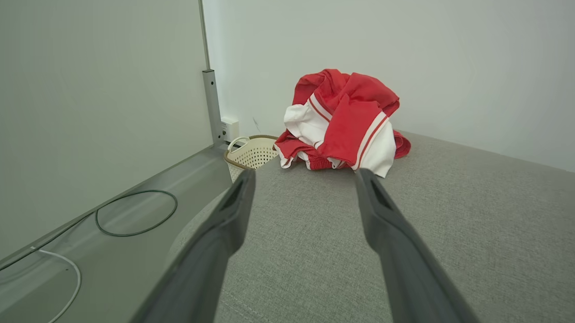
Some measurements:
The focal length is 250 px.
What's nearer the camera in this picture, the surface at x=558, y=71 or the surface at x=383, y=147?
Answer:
the surface at x=383, y=147
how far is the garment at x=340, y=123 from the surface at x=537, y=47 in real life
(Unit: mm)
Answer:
492 mm
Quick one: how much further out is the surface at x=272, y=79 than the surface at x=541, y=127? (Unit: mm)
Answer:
335 mm
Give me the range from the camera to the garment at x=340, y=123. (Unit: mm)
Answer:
317 mm
